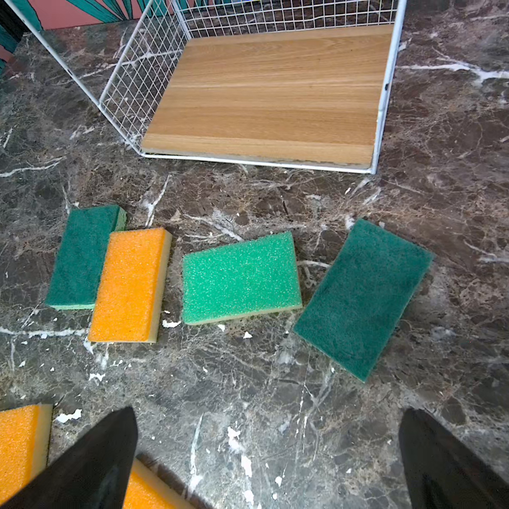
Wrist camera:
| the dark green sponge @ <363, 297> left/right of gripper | right |
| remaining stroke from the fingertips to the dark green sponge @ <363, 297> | 6 inches |
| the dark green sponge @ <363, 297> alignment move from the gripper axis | right 3 inches, then down 2 inches |
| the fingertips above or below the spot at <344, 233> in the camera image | below |
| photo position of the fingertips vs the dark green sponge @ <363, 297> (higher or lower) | lower |
